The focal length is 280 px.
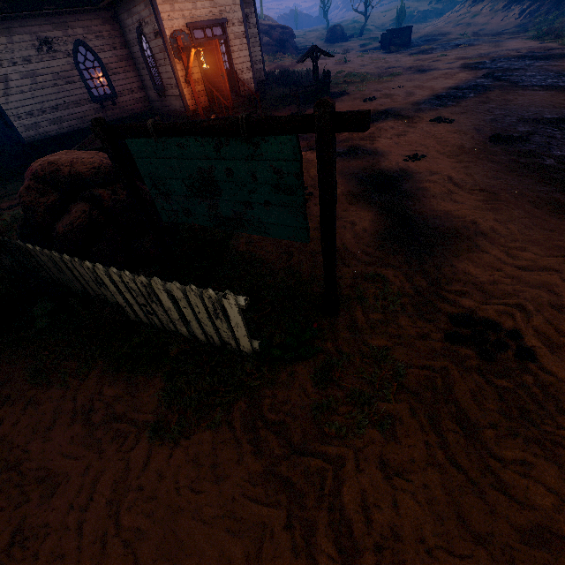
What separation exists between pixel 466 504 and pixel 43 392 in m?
4.48

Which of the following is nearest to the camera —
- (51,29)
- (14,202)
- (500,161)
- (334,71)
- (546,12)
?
(500,161)

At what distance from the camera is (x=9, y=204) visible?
9.30 metres

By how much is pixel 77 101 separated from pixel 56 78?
96 cm

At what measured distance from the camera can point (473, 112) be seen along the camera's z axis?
9.58m

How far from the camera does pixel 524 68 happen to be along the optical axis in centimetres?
1362

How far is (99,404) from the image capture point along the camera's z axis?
10.4 ft

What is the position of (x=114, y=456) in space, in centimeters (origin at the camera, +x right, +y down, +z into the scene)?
(-162, 168, 273)

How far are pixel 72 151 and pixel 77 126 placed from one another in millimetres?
10675

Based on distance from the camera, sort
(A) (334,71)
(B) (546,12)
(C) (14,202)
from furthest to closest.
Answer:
(B) (546,12), (A) (334,71), (C) (14,202)

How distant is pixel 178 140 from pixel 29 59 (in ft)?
47.2

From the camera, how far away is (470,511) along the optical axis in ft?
6.79

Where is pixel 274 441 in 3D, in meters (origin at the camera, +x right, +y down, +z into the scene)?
(-0.08, 1.46, 2.59)

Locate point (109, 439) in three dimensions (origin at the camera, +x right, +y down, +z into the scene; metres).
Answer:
(-1.75, 1.59, 2.86)

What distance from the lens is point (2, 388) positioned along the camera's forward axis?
3.56 metres

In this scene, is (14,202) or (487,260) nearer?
(487,260)

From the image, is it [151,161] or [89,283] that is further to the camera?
[89,283]

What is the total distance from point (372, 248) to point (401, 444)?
115 inches

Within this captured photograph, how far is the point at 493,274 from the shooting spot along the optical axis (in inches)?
149

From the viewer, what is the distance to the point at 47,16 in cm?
1127

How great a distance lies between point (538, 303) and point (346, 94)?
1607 centimetres

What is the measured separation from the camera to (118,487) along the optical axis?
2537 mm

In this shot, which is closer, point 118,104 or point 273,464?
point 273,464
